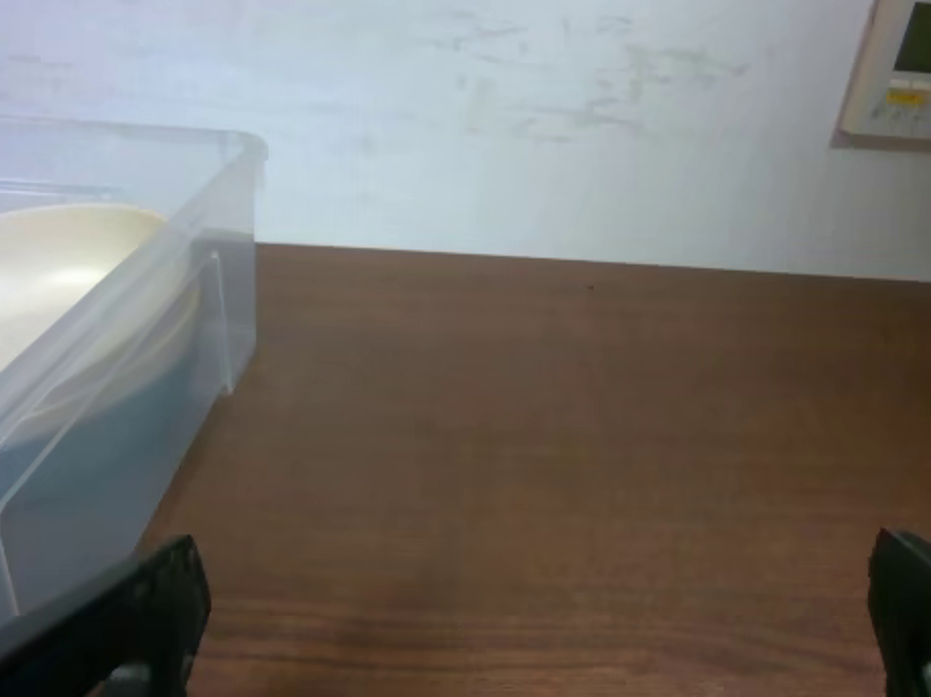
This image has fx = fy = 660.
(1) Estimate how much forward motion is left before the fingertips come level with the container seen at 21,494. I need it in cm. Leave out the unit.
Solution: 8.6
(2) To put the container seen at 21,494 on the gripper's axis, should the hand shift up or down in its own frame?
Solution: down
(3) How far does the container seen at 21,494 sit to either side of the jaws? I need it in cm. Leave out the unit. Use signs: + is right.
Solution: -15.2
